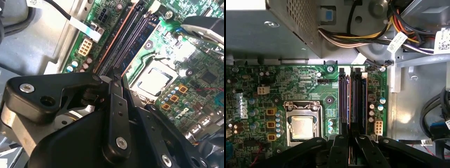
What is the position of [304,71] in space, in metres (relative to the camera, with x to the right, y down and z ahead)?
(-0.047, -0.019, 0.192)

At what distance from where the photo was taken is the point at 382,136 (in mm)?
187

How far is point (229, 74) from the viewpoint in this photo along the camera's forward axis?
19.1 centimetres

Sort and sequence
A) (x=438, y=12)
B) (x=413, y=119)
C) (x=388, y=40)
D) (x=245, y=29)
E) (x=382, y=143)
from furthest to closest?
(x=413, y=119) → (x=388, y=40) → (x=438, y=12) → (x=382, y=143) → (x=245, y=29)

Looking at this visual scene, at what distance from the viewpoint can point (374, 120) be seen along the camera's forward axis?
188 mm

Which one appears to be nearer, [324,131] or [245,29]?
[245,29]

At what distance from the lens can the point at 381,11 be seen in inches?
7.72

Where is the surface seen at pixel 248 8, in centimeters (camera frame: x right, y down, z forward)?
(-3.2, -2.7, 4.8)

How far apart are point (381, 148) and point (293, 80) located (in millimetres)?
142

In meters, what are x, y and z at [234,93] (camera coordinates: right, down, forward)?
(-0.140, 0.010, 0.183)

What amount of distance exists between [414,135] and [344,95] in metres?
0.137

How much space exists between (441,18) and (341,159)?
0.579 ft

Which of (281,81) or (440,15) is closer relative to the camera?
(440,15)

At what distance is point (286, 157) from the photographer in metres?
0.081

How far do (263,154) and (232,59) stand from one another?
144 mm

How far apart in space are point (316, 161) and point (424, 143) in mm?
158

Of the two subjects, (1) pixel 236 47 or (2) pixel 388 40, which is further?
(2) pixel 388 40

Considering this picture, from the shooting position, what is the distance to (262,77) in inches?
7.55

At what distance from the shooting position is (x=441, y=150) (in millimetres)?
174

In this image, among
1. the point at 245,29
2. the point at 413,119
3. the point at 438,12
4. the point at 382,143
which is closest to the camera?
the point at 245,29

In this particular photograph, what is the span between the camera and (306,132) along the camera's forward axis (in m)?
0.194

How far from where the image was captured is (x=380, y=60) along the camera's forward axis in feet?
0.654
